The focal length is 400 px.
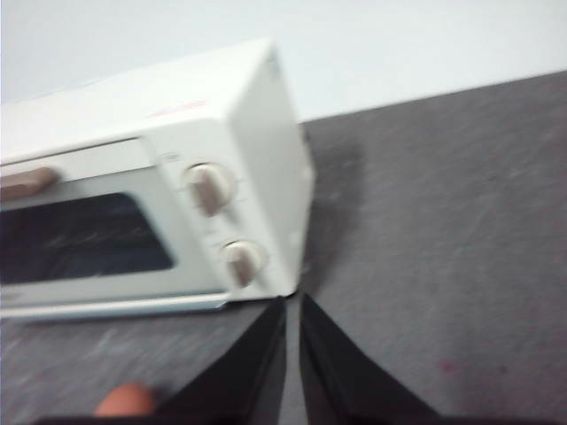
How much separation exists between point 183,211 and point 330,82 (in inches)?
19.06

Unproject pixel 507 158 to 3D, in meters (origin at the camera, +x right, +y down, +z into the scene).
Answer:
(0.266, -0.066, 0.494)

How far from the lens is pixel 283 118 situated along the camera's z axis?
15.80 inches

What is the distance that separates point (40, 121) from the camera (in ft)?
1.199

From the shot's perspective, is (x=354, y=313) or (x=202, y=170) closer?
(x=202, y=170)

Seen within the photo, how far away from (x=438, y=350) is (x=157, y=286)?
254 millimetres

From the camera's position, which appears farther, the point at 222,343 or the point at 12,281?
the point at 12,281

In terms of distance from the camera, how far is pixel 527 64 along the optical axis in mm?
653

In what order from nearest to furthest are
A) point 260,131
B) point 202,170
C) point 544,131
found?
point 202,170, point 260,131, point 544,131

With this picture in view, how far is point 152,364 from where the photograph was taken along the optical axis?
1.217 ft

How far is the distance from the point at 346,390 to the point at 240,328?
323 mm

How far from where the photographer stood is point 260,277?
1.140 ft

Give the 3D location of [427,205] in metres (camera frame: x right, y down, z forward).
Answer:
(0.156, -0.006, 0.458)

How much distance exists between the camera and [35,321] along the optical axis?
0.467 metres

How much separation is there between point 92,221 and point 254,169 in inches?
6.07

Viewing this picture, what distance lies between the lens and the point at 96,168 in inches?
11.87

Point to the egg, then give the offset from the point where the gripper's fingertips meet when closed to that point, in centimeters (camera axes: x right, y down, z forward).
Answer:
(127, 401), offset (-12.4, 11.4, 17.9)

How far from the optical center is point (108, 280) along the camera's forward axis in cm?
38.7
